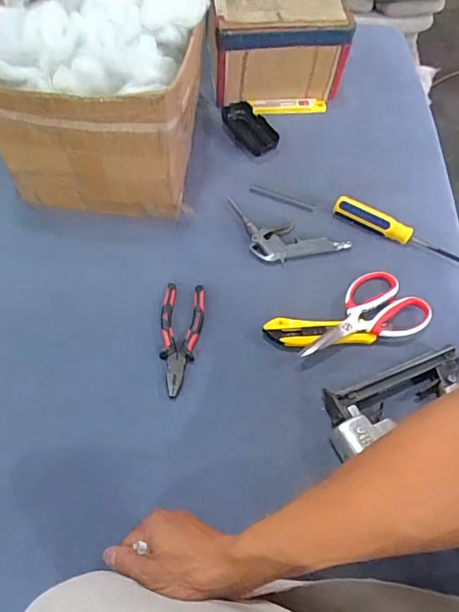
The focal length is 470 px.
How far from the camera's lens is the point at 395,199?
0.740 meters

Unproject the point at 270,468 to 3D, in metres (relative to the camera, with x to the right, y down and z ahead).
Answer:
(0.046, 0.185, 0.527)

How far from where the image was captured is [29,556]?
452mm

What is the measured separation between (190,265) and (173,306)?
0.237ft

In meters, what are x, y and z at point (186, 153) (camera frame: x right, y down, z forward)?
(-0.059, -0.200, 0.637)

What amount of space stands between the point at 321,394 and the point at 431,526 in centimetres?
27.2

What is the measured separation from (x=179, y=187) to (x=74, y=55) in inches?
7.87

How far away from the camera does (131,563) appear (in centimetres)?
39.1

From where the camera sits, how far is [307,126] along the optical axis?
820mm

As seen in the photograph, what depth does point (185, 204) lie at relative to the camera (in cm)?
69.5

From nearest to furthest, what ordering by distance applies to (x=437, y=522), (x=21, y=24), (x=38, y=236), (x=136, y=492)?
(x=437, y=522) < (x=136, y=492) < (x=21, y=24) < (x=38, y=236)

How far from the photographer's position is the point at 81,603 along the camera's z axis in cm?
30.3

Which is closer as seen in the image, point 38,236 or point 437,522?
point 437,522

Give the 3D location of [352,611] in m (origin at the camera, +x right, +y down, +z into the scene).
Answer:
(0.112, 0.281, 0.420)

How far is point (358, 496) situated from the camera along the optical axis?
1.060 feet

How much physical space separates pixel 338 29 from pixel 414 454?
2.236 ft

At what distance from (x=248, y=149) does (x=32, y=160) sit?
0.334 metres

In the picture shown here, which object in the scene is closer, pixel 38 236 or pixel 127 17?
pixel 127 17

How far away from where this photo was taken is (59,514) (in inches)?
18.77

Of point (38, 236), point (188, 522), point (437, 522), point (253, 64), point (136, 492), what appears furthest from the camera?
point (253, 64)

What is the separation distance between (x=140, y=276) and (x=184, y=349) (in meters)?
0.123

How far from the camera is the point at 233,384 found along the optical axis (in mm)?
575

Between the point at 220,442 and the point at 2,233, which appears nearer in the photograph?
the point at 220,442
